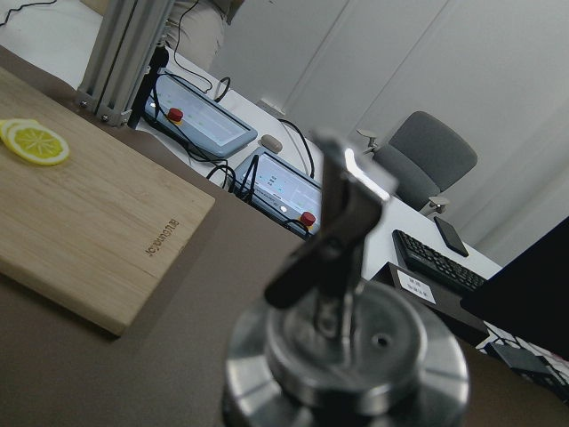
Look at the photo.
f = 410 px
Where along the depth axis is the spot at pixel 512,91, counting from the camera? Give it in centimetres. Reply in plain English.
From the look of it, the spot at pixel 512,91 is 218.0 centimeters from the camera.
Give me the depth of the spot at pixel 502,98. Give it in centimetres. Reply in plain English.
The photo places the spot at pixel 502,98 at a depth of 220.8 centimeters.
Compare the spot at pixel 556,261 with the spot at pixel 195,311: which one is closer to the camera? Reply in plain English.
For the spot at pixel 556,261 versus the spot at pixel 195,311, closer to the camera is the spot at pixel 195,311.
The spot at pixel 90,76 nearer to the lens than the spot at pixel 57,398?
No
